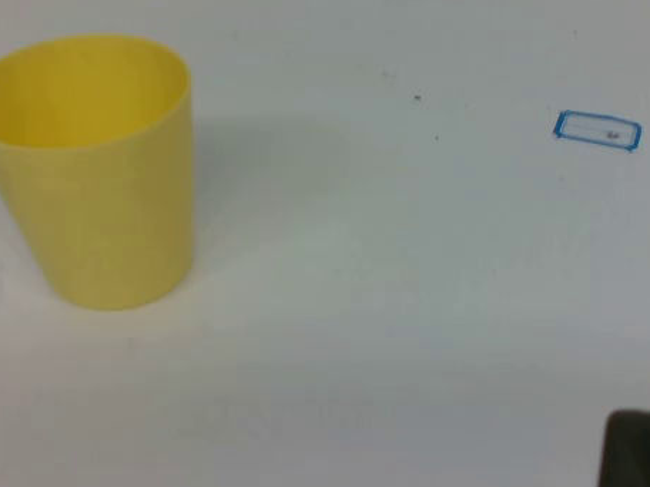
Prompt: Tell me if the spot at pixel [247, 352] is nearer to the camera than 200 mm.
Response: no

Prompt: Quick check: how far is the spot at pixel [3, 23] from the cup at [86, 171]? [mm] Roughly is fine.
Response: 267 mm

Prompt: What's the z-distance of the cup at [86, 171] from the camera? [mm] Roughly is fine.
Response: 269 mm

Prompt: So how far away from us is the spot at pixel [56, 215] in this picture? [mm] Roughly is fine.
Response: 282 mm

